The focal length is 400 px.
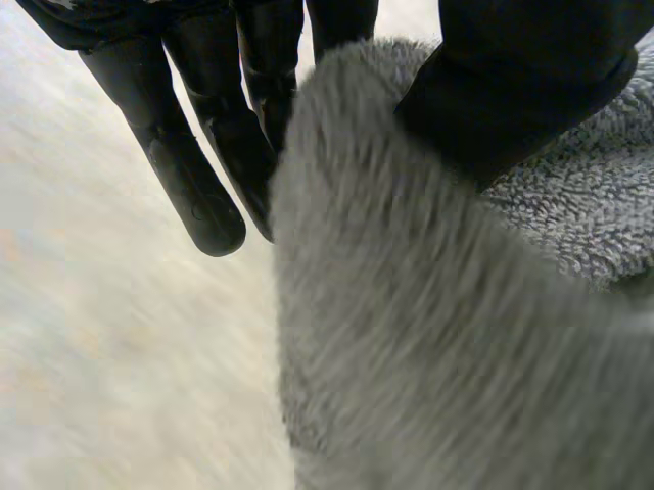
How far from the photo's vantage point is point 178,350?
0.528 m

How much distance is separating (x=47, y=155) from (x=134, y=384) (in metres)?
0.333

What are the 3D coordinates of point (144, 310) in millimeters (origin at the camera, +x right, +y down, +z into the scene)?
(-243, 83, 530)

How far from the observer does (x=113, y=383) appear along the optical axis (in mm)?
504

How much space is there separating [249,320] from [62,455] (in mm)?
270

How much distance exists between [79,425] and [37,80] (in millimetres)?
474

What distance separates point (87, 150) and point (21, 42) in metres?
0.188

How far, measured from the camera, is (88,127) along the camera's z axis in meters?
0.566

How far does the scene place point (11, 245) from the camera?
20.18 inches

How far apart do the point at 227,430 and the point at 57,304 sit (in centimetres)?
27.2

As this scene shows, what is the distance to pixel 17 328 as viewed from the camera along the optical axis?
49.5cm

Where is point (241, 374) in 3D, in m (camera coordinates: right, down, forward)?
(-0.116, 0.170, 0.539)

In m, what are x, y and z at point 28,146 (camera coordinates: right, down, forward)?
(-0.409, -0.139, 0.542)

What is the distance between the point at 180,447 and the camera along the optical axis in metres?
0.504

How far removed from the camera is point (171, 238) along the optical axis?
1.827 ft

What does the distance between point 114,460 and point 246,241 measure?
0.320 meters

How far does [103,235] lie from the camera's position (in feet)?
1.768

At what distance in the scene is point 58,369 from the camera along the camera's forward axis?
495 mm
